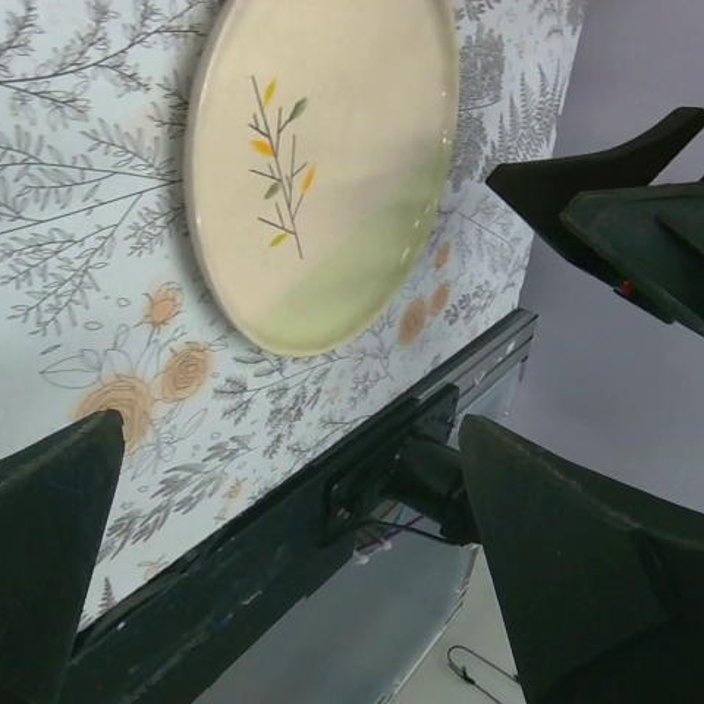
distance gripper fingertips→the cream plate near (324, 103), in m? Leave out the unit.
0.182
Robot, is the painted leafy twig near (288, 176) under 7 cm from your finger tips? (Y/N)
N
